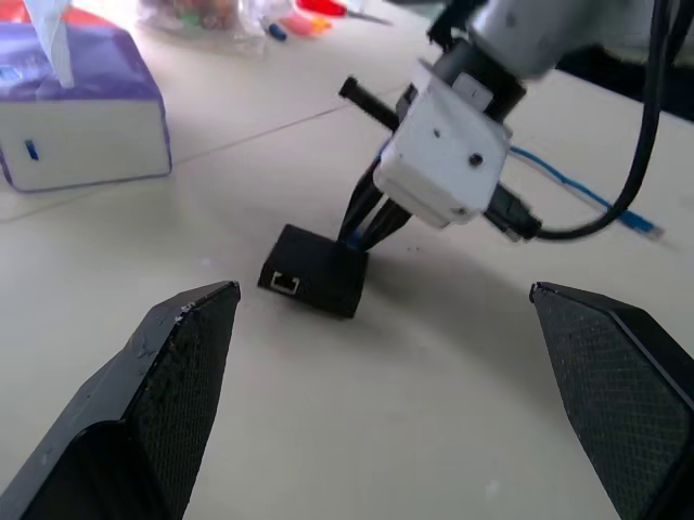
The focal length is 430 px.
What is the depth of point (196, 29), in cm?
44.6
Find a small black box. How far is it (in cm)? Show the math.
Position in the image: (309, 268)
Edge pixels: (270, 255), (363, 287)
Apparent size = √((363 − 270)² + (287 − 255)²) = 98 px
Actual size ≈ 5.3 cm
Depth = focal length × actual size / apparent size = 430 × 5.3 / 98 = 23.3 cm
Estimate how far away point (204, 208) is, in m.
0.274
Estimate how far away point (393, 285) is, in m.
0.252
